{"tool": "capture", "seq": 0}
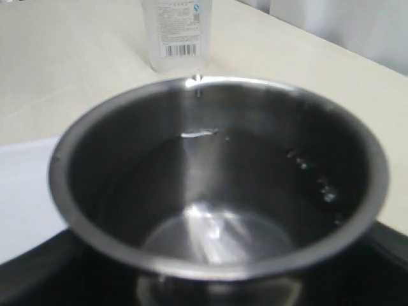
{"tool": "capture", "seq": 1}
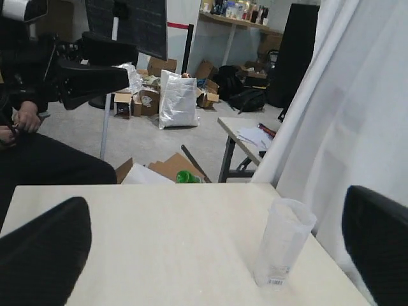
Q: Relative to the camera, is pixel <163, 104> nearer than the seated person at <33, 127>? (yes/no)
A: no
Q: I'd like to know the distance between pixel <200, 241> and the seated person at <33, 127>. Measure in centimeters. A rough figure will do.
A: ~85 centimeters
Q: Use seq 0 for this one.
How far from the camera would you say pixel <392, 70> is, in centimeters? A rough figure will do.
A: ~33 centimeters
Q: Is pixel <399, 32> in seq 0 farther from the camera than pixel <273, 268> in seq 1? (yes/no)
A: no
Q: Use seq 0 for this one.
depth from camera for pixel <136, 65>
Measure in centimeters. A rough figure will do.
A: ~34 centimeters
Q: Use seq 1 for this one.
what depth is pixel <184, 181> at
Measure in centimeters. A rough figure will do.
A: ~139 centimeters
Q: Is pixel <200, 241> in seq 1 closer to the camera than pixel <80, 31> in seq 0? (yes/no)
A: no
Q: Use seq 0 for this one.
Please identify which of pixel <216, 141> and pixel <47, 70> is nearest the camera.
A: pixel <216, 141>
